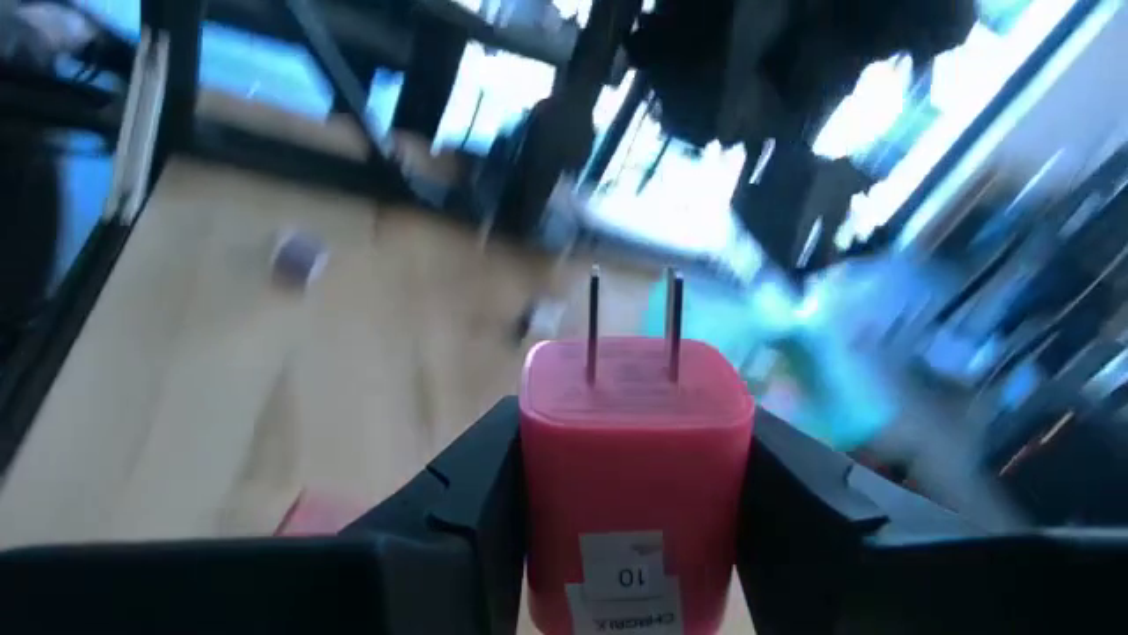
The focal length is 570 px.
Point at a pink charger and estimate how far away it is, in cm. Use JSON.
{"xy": [637, 403], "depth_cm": 8.4}
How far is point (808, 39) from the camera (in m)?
0.211
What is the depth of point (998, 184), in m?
2.990
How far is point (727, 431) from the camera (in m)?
0.079
